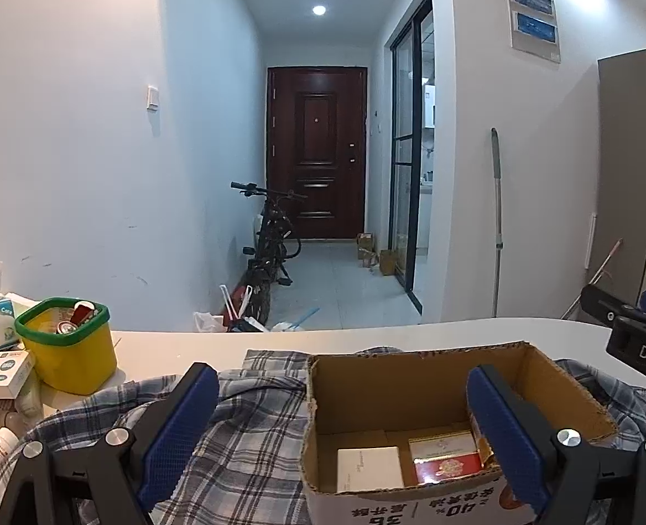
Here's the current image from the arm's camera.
Q1. Report the depth value at pixel (370, 374). Use a full sentence.
A1. In this image, the depth of pixel (370, 374) is roughly 0.27 meters.

Q2. Give me the depth of pixel (337, 238). Use a full sentence.
A2. Pixel (337, 238) sits 4.22 meters from the camera.

Q3. Tell me the distance from the camera to pixel (307, 127). Use a full sentence.
A3. The distance between the camera and pixel (307, 127) comes out to 3.83 meters.

Q4. What's the distance to pixel (577, 419) from the camera position? Use a full sentence.
A4. The z-distance from the camera to pixel (577, 419) is 0.19 meters.

Q5. Distance, pixel (370, 374) to pixel (249, 252)? Use a full sentence.
A5. From pixel (370, 374) to pixel (249, 252) it is 2.36 meters.

